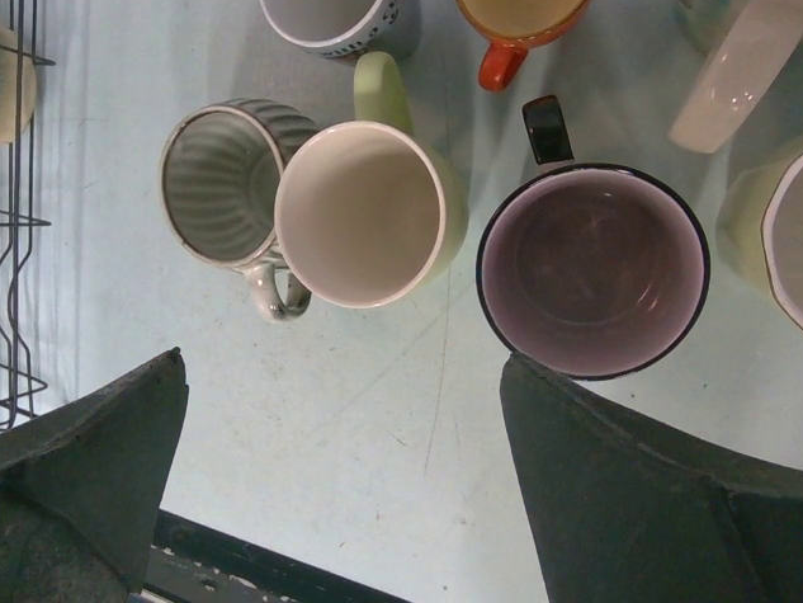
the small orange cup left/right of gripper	Right
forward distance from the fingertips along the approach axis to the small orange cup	17.5 centimetres
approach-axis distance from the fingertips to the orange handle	16.6 centimetres
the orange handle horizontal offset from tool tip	Right 7.5 centimetres
